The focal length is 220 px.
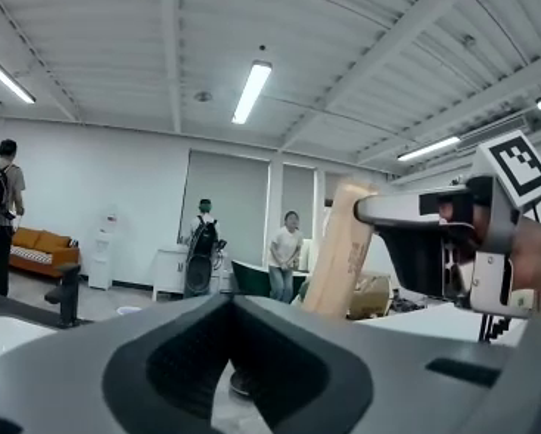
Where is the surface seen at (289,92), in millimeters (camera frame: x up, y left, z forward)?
(1599, -292, 2645)

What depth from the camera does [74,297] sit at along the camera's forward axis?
0.47 m

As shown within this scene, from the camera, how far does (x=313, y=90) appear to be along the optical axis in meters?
2.60

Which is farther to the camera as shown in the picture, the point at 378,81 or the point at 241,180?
the point at 241,180

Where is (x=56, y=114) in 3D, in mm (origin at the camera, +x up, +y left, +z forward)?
(1768, 3719, 2567)

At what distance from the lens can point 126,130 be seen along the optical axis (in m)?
3.24

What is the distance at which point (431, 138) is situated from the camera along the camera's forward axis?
11.350 feet

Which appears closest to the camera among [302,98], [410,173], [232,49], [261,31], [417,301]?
[261,31]

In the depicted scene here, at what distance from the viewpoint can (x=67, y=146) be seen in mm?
2784

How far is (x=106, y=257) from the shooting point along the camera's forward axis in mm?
2738

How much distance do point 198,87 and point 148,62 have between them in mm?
727

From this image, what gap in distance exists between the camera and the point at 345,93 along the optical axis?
92.66 inches

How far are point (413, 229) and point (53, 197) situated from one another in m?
4.49

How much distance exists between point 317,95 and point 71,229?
4315 millimetres

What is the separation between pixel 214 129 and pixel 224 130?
0.19 m

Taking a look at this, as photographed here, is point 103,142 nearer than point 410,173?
Yes

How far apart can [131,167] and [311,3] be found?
3468mm

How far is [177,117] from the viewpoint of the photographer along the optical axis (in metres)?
2.91

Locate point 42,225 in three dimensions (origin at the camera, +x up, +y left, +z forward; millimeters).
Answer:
(-247, 3765, 2568)

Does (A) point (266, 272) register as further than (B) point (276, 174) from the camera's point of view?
No

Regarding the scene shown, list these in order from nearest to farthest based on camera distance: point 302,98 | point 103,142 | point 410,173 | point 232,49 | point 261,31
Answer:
point 261,31 → point 232,49 → point 302,98 → point 103,142 → point 410,173

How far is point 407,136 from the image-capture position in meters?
3.40

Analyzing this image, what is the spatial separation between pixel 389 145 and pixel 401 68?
1.89 meters
